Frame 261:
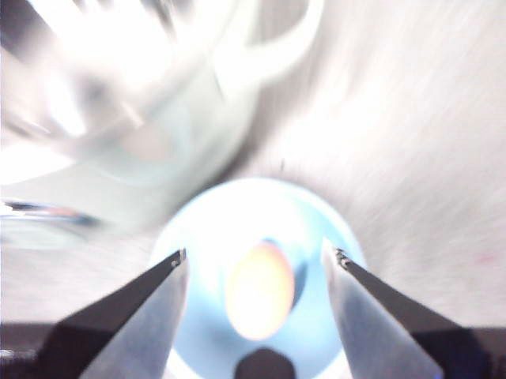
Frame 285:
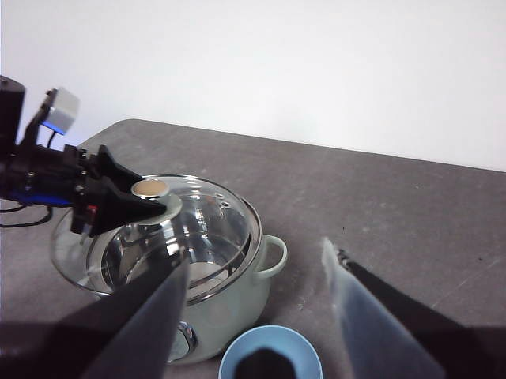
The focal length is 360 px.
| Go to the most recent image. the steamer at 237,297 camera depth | 434 mm |
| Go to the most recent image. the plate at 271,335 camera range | 456 mm |
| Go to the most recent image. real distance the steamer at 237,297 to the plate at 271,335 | 73 mm |
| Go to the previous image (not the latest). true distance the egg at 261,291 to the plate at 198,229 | 54 mm |
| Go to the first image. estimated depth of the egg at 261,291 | 212 mm |
